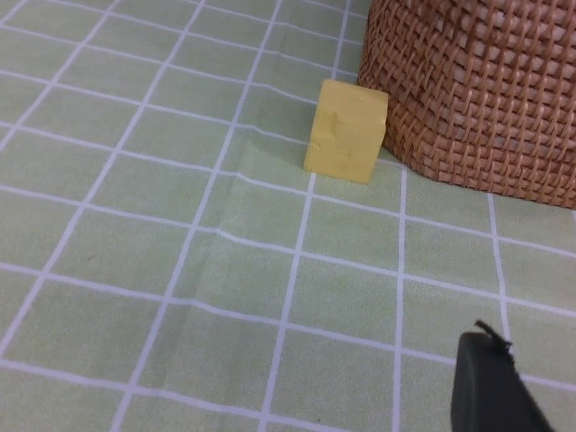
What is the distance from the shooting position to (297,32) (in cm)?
39.3

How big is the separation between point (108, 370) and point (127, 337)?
1.4 centimetres

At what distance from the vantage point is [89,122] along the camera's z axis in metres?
0.30

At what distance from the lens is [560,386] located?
235 mm

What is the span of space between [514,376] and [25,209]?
0.22 meters

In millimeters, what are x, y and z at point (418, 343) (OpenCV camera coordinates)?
(53, 51, 237)

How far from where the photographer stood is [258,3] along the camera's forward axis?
0.41m

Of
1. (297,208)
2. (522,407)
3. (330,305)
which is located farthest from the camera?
(297,208)

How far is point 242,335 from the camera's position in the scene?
8.89 inches

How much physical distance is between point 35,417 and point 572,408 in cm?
19.4

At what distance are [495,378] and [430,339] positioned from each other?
15.2cm

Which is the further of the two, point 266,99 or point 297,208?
point 266,99

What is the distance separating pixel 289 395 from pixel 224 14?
0.27 meters

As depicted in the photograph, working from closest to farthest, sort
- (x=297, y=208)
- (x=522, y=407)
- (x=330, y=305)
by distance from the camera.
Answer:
(x=522, y=407) < (x=330, y=305) < (x=297, y=208)

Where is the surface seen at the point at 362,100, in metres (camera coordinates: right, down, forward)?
(0.035, -0.055, 0.285)

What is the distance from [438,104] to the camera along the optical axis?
0.28 m

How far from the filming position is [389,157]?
12.56 inches

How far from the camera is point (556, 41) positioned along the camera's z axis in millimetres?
252

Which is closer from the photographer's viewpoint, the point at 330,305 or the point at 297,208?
the point at 330,305

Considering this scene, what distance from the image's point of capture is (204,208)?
0.27 m

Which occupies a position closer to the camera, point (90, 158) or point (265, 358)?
point (265, 358)

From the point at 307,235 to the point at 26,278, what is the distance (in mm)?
114

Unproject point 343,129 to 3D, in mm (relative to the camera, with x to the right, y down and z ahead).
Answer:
(26, -40, 277)
